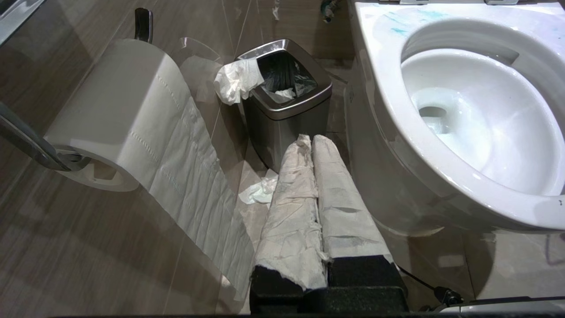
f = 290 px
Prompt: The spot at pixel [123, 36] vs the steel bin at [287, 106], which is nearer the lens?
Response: The spot at pixel [123, 36]

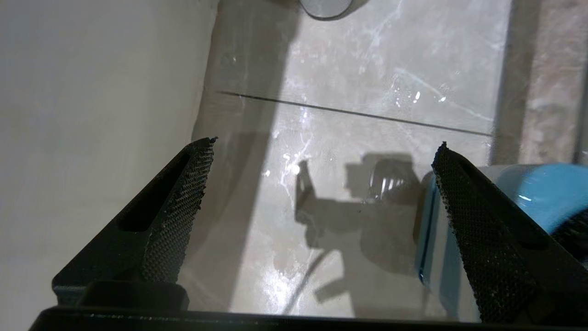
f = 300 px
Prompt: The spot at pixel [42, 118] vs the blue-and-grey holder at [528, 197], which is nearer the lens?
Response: The blue-and-grey holder at [528, 197]

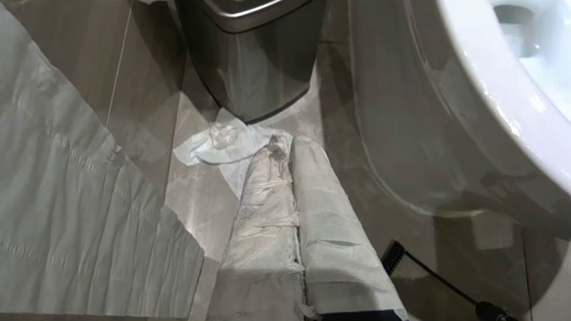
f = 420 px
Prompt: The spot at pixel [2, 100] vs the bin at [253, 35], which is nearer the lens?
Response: The spot at pixel [2, 100]

